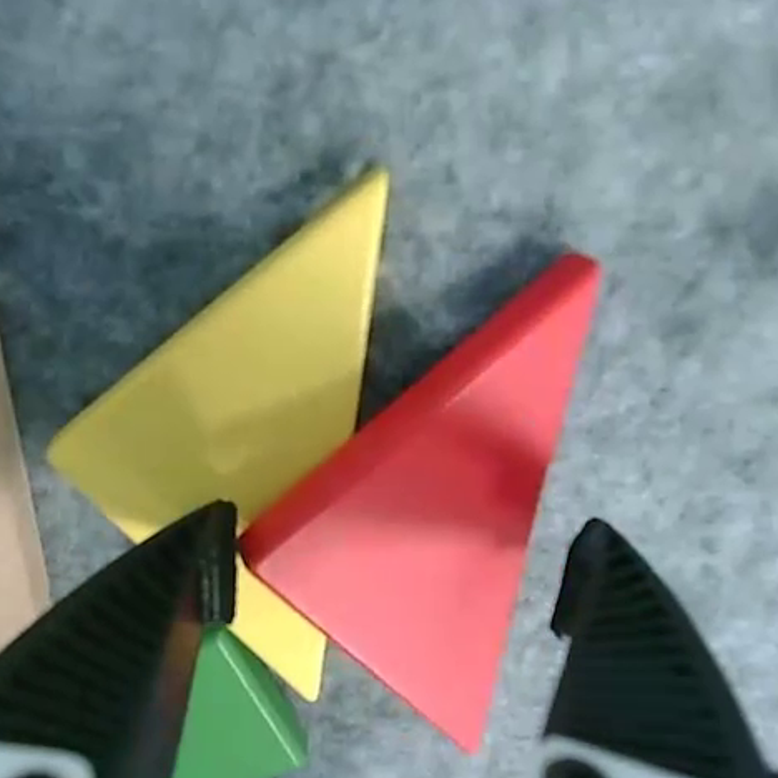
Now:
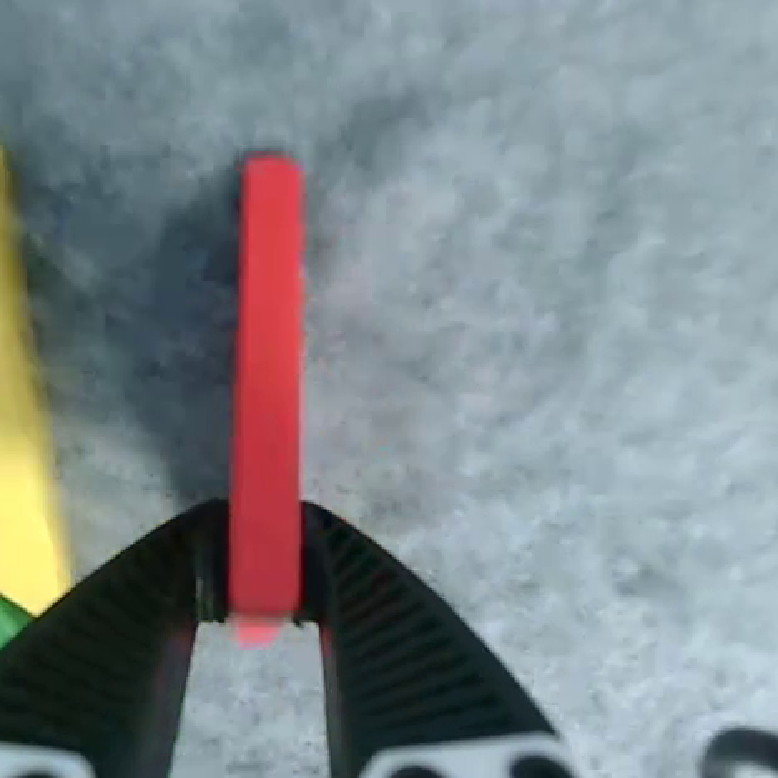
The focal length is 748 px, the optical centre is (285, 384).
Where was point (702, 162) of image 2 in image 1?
out of view
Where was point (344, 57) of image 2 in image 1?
[767, 137]
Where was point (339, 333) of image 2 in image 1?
[678, 416]
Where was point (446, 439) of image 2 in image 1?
[754, 536]
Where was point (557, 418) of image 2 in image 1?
out of view
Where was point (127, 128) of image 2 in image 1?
[518, 182]
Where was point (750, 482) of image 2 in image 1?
out of view
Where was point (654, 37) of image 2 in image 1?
out of view
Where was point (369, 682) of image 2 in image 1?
on the gripper
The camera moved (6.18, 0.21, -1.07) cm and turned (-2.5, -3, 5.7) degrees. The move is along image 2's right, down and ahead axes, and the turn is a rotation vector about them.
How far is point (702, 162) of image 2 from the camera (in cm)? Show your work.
Match in image 1: out of view, so can't triangulate
Depth ~ 11.7 cm
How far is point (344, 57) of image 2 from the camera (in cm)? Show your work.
Match in image 1: (767, 137)
Lens distortion: small
With the camera's turn undone = (767, 137) rotated by (2.5, 3, -5.7) degrees = (803, 39)
Parallax in x = 803 - 344 = 459 px
Pixels from centre = 803 - 285 = 518 px
Depth = (focal length * move right - pixels from centre * move ahead) / parallax = (748 * 6.18 - 518 * (-1.07)) / 459 = (4622.64 - (-554.26)) / 459 = 5176.9 / 459 = 11.3 cm
